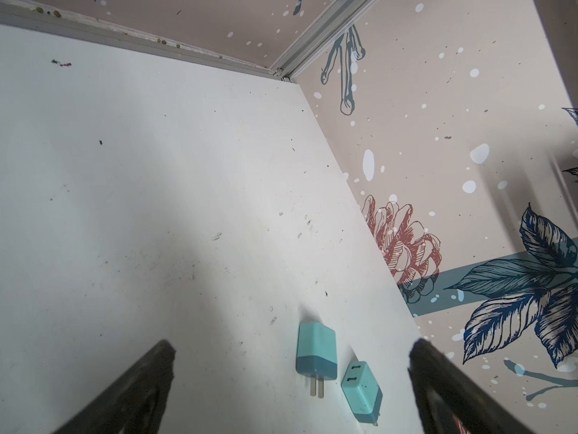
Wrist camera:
camera range to the point at (576, 131): 39.1 cm
the point at (154, 24) vs the point at (180, 312) farther: The point at (154, 24)
depth offset the point at (383, 409) relative to the point at (203, 218): 11.8 cm
farther from camera (the point at (106, 25) vs the point at (254, 26)): The point at (254, 26)
